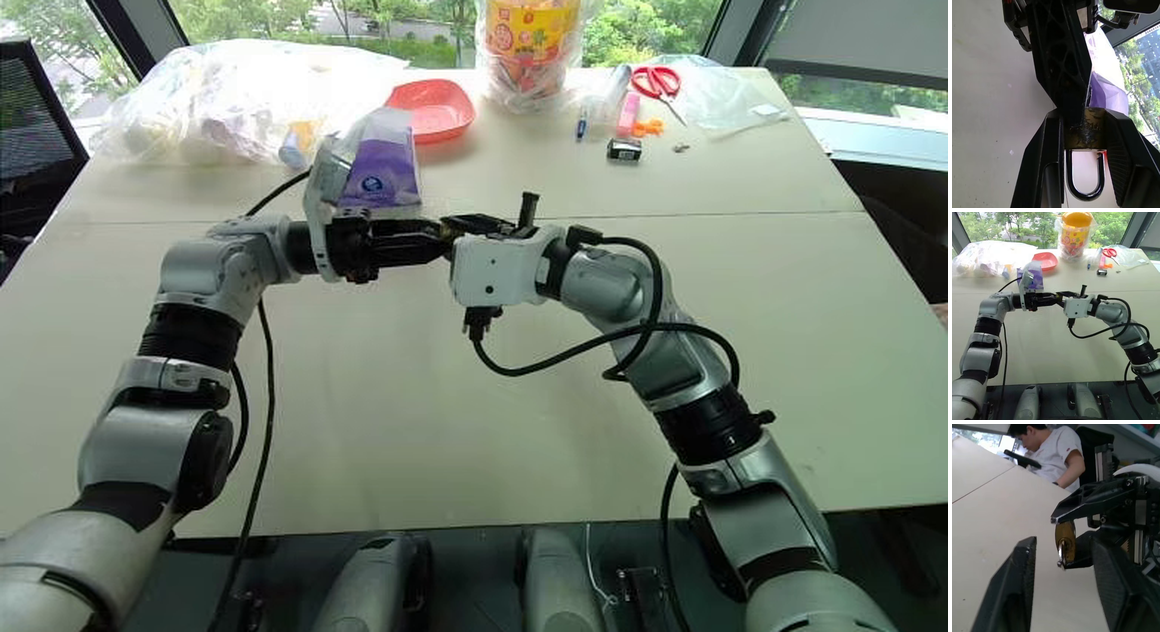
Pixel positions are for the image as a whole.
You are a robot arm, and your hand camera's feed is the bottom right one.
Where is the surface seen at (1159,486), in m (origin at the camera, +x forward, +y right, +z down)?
(0.123, 0.073, -0.030)

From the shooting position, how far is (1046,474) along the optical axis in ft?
3.13

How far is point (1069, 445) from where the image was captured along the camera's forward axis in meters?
0.93

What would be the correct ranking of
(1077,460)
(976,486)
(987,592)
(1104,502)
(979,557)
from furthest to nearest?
(1077,460)
(976,486)
(979,557)
(1104,502)
(987,592)

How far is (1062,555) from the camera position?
0.11m

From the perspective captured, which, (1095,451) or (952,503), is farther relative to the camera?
(952,503)

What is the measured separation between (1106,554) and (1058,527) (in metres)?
0.03

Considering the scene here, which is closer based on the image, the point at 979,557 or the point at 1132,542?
the point at 1132,542

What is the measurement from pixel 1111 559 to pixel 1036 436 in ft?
3.52

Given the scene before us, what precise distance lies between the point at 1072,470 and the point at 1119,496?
2.841 ft

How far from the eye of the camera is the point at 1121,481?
0.413ft

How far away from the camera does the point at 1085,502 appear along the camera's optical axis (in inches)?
4.03

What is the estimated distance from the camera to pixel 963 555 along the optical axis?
0.21m

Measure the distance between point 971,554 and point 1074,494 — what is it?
0.563 feet

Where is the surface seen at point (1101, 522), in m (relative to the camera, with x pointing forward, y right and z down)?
(0.152, 0.040, -0.005)

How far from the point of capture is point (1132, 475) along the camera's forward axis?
0.15 meters

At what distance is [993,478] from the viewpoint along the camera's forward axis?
0.45 meters
